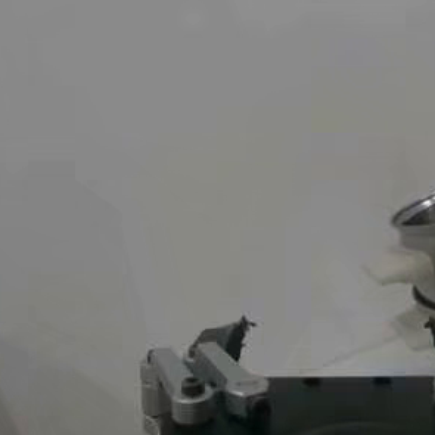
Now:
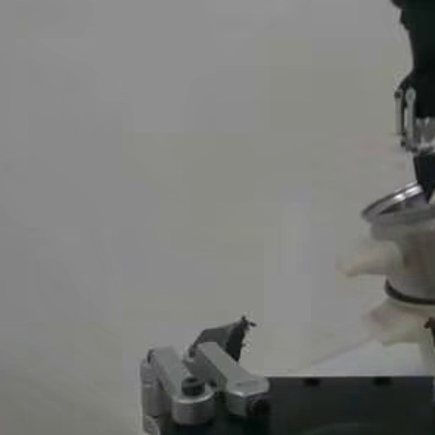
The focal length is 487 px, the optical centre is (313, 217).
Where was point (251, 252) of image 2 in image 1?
[275, 252]
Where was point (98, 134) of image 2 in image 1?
[128, 135]
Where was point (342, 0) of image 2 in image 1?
[369, 4]
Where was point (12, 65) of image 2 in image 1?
[47, 67]
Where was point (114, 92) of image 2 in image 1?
[144, 94]
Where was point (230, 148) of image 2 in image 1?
[257, 149]
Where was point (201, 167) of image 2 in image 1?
[228, 168]
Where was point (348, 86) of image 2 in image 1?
[373, 89]
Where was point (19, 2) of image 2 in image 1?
[54, 6]
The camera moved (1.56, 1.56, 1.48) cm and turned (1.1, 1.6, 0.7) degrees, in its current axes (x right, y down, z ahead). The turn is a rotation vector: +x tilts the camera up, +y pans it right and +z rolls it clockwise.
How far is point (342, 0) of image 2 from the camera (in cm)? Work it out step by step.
In image 1: (369, 4)
Lens distortion: small
Without the rotation = (369, 4) rotated by (-1.1, -1.6, -0.7) degrees = (352, 15)
Shift in y = 15 - 0 = 15 px
Pixels from centre = 15 - 217 = -202 px
Depth = (focal length · move down - pixels from centre · move ahead) / shift = (487 · 1.56 - (-202) · 1.48) / 15 = (759.72 - (-298.96)) / 15 = 1058.68 / 15 = 70.6 cm
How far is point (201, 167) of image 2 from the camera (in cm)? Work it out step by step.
In image 1: (228, 168)
Lens distortion: small
Without the rotation = (228, 168) rotated by (-1.1, -1.6, -0.7) degrees = (214, 178)
Shift in x = 214 - 201 = 13 px
Pixels from centre = 214 - 313 = -99 px
Depth = (focal length · move right - pixels from centre · move ahead) / shift = (487 · 1.56 - (-99) · 1.48) / 13 = (759.72 - (-146.52)) / 13 = 906.24 / 13 = 69.7 cm
